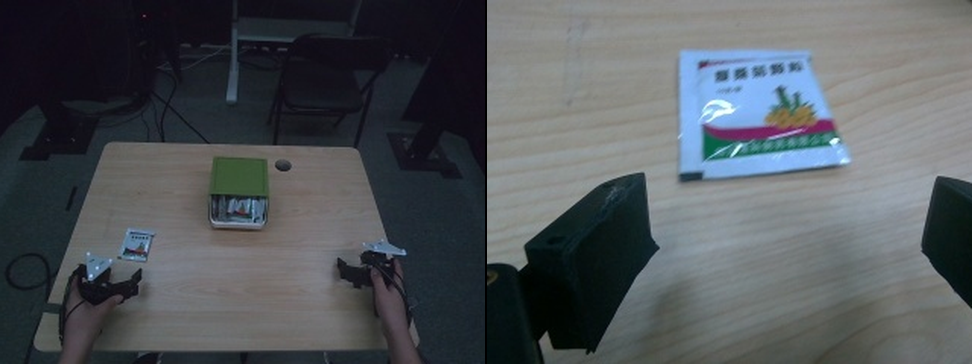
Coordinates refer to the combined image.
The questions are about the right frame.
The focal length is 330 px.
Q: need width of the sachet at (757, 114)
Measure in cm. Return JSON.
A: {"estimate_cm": 6.9}
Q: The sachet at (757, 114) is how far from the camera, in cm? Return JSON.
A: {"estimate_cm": 14.8}
